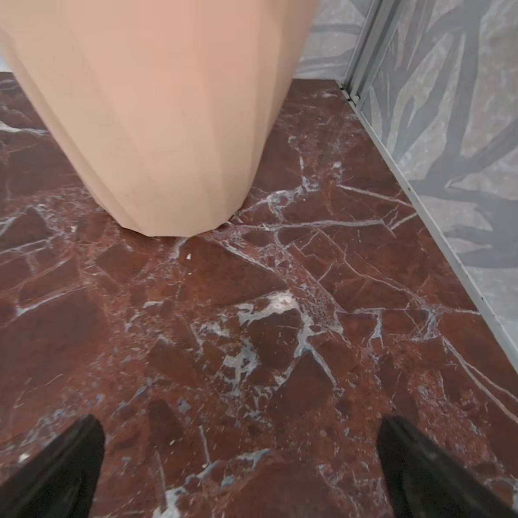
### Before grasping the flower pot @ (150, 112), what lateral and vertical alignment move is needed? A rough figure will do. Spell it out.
two inches left / three inches up

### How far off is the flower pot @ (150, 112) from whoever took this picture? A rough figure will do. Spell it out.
six inches

